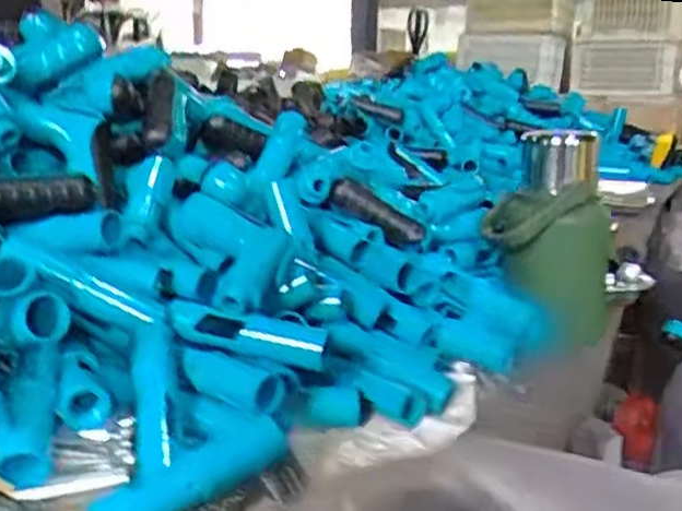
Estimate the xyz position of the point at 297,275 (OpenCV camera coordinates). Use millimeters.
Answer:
(-34, 16, 609)

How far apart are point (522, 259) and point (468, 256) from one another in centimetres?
5.3

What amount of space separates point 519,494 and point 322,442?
0.361 metres

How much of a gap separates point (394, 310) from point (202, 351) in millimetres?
191

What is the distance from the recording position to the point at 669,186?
172.8cm

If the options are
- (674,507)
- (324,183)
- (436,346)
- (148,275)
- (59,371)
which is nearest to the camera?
(674,507)

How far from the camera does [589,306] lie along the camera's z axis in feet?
2.807

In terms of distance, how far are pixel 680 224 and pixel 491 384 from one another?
52.42 inches

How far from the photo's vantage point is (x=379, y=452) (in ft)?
1.799

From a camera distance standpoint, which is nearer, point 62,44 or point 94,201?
point 94,201

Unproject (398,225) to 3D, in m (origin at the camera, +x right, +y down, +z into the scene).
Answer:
(0.057, -0.030, 0.770)

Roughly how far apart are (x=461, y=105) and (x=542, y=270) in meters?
0.708

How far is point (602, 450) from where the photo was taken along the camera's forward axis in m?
1.410

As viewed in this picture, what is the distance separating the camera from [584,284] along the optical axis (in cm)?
83.7

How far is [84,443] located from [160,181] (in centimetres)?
25.5

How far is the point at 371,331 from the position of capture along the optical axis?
2.092ft

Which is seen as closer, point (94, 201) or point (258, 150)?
point (94, 201)

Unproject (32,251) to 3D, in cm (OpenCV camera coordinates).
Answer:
(-22.0, -0.3, 54.9)

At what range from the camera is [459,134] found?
1380 mm

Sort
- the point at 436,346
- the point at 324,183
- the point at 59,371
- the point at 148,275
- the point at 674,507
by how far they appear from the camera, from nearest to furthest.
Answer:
1. the point at 674,507
2. the point at 59,371
3. the point at 148,275
4. the point at 436,346
5. the point at 324,183

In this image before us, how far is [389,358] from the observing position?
0.616 m

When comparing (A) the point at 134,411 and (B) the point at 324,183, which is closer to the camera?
(A) the point at 134,411

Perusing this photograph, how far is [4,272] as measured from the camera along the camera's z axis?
1.633 ft
